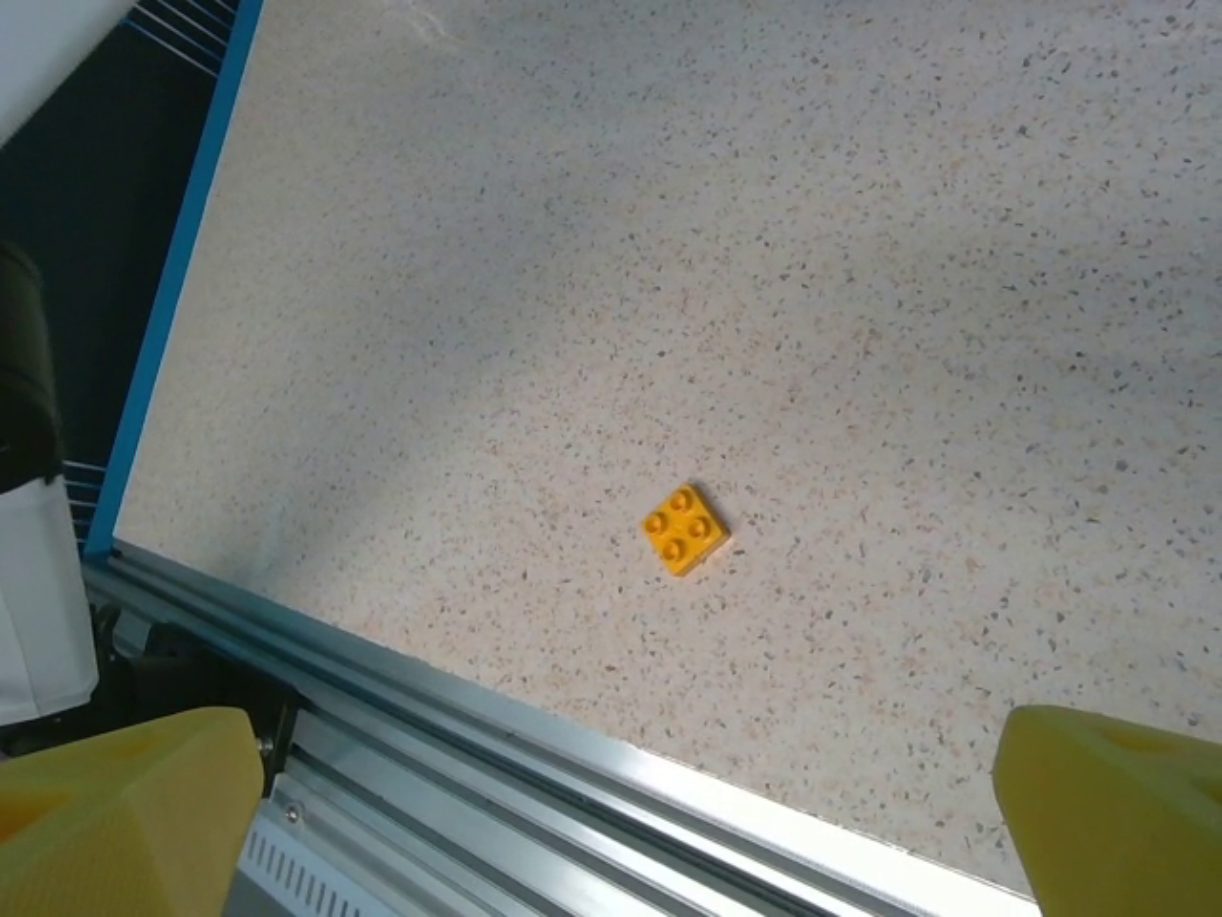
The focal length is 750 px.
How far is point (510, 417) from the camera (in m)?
0.430
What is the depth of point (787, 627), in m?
0.315
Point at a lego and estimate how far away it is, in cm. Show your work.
Position in the image: (684, 530)
Edges: (663, 502), (705, 559)
Size in pixels = √((705 − 663)² + (559 − 502)²) = 71 px
Real size ≈ 3.3 cm
Distance = focal length × real size / size in pixels = 750 × 3.3 / 71 = 34.9 cm
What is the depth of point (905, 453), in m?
0.303
